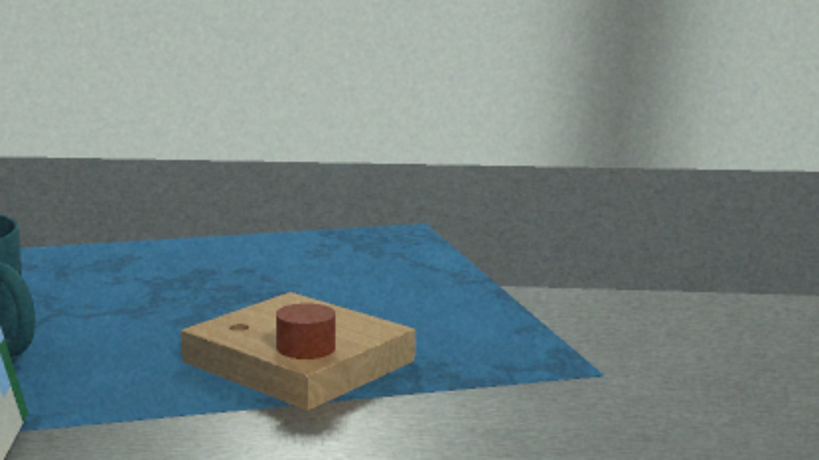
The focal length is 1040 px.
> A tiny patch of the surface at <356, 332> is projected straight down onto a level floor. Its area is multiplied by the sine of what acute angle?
90 deg
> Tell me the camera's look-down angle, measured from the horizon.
15 deg
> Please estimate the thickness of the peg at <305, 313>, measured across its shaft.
3.5 cm
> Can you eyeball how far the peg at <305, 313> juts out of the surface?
2.2 cm
